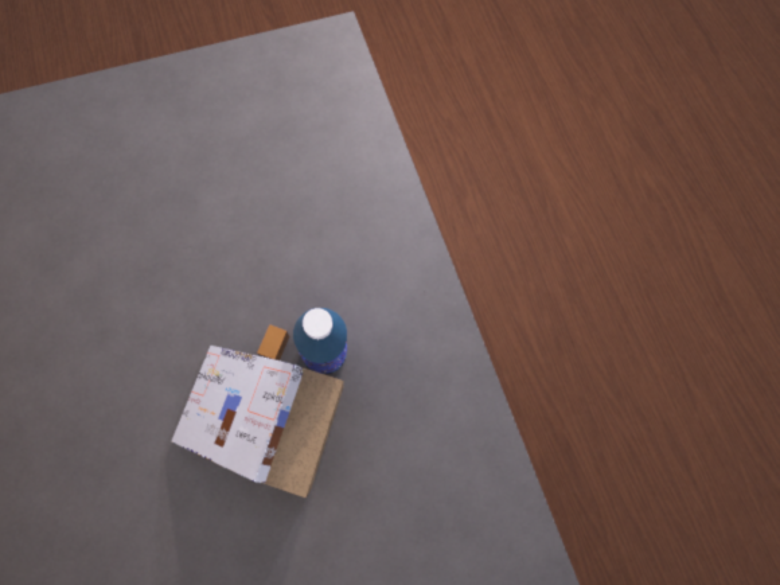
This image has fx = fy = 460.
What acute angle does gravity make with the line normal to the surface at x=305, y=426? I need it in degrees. 0
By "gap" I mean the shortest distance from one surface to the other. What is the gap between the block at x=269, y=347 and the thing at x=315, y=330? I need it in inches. 0.9
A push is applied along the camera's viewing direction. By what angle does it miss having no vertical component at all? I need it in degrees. 72
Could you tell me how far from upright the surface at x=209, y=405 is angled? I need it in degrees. 55
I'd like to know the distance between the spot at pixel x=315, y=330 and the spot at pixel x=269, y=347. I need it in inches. 6.2
